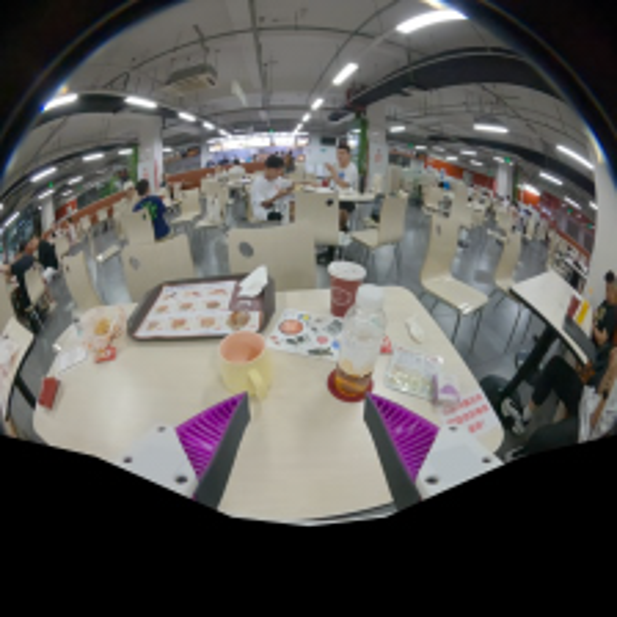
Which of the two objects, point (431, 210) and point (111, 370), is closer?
point (111, 370)

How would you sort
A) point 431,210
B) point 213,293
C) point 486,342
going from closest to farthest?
point 213,293, point 486,342, point 431,210

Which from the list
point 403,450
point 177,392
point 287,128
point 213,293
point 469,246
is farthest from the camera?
point 287,128

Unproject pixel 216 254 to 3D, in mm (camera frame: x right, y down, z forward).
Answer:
(-1197, -684, 2906)

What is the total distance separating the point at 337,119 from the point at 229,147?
3502 mm

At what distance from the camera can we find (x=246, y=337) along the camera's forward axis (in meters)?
0.44

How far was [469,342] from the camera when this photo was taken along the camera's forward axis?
1.64m

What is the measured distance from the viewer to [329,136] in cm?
631.5

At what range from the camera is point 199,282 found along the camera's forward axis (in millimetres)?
754

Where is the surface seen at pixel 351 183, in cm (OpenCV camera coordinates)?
(52.4, -154.5, 267.8)

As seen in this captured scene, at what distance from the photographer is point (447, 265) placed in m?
1.53

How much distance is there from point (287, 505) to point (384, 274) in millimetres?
2590

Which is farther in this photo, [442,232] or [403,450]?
[442,232]

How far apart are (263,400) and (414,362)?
33.0 centimetres

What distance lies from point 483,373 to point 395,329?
4.593ft

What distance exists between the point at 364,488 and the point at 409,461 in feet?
0.94

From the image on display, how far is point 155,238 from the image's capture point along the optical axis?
205.9cm

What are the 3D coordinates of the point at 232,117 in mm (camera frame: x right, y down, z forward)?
(-2360, -5909, 5369)

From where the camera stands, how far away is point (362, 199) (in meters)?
2.12

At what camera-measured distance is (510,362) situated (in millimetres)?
1419

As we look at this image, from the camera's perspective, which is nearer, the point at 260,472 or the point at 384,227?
the point at 260,472

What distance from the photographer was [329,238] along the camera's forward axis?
1.92 metres

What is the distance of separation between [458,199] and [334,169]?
2.34 meters
